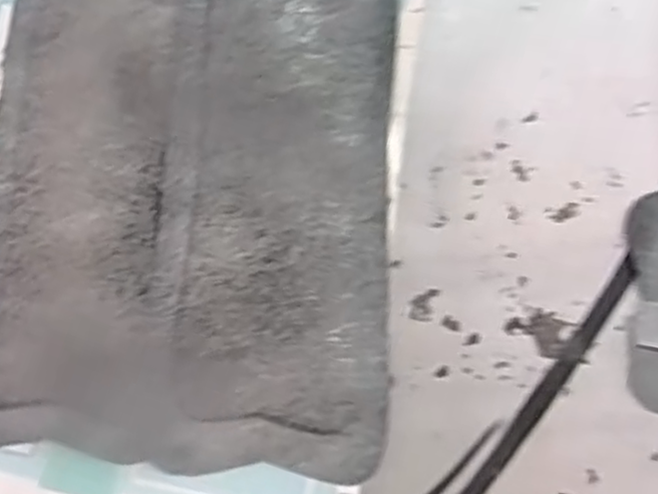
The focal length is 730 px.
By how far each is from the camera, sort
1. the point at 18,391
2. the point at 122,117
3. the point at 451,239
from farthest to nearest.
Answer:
1. the point at 451,239
2. the point at 122,117
3. the point at 18,391

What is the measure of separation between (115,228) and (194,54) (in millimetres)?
86

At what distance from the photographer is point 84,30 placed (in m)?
0.326

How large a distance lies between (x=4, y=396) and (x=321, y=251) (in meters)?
0.145

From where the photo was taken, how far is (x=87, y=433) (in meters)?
0.284

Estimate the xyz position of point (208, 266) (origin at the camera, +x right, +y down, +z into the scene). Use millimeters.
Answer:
(-51, 8, 304)

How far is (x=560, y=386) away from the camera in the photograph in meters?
0.344

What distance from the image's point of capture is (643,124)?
376 mm

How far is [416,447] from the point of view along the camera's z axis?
1.061ft

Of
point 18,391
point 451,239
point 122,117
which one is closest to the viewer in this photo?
point 18,391

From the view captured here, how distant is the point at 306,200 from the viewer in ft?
1.038

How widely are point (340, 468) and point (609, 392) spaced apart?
0.127 m

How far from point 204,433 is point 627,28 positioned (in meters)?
0.274

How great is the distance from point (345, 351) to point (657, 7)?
0.229 m

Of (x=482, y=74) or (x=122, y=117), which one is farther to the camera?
(x=482, y=74)

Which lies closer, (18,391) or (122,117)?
(18,391)

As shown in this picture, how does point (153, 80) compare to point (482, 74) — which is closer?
point (153, 80)

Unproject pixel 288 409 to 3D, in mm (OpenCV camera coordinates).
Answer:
(-17, 64, 292)

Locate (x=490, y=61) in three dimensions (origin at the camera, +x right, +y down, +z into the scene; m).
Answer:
(0.071, -0.087, 0.370)

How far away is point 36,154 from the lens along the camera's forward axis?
0.309 m

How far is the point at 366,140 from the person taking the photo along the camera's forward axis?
1.086 ft

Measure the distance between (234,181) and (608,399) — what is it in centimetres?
18.4

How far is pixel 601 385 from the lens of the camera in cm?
34.7
